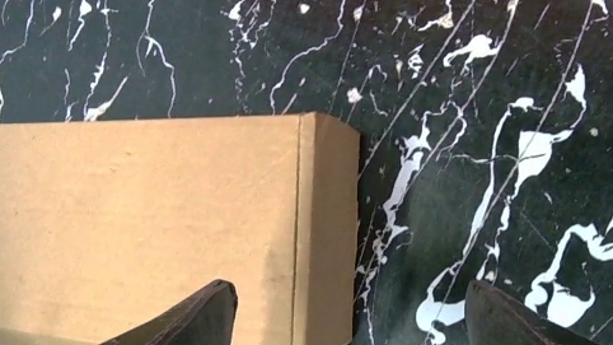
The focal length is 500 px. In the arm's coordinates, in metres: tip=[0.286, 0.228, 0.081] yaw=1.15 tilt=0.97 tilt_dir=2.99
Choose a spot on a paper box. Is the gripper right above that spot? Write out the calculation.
Paper box: at (137, 239)
Where the gripper would land: (409, 283)
Error right in the picture ≈ -0.095 m
Error up in the picture ≈ 0.019 m
Picture right, in the arm's axes = (cos(yaw), sin(yaw)) = (cos(1.15), sin(1.15)) = (0.408, 0.913)
Picture up, in the arm's axes = (-sin(yaw), cos(yaw)) = (-0.913, 0.408)
Move = error right · picture right + error up · picture up = -0.095 · (0.408, 0.913) + 0.019 · (-0.913, 0.408) = (-0.056, -0.079) m
Target = tip + move = (0.286, 0.228) + (-0.056, -0.079) = (0.230, 0.149) m
Length of the move = √((-0.056)² + (-0.079)²) = 0.097 m
Lined up (within 0.02 m)? 0.097 ≥ 0.02, so no
